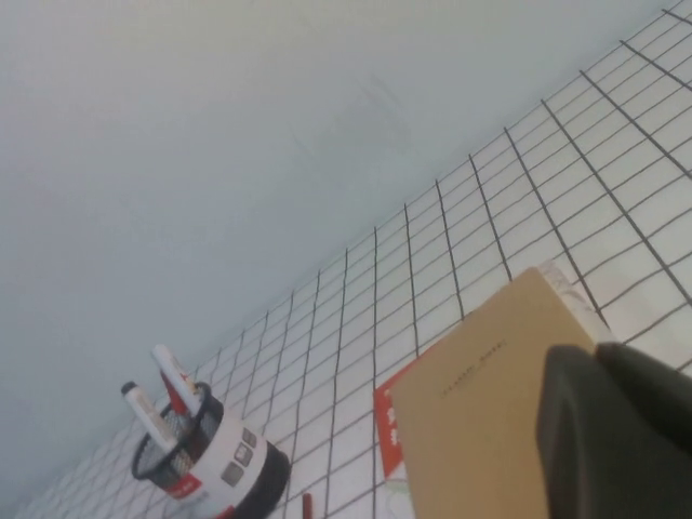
- pen holder position in the image: x=222, y=465
- the brown notebook at x=476, y=423 depth estimate (cm): 39
